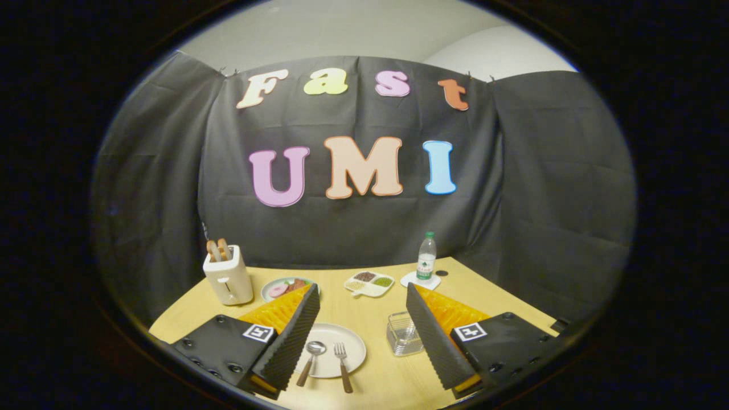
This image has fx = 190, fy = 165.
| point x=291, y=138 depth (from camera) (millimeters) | 775 |
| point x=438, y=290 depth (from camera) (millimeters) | 595 |
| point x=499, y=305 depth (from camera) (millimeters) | 429 |
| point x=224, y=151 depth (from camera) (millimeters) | 721 |
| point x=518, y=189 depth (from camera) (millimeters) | 802 |
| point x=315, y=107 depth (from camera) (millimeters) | 763 |
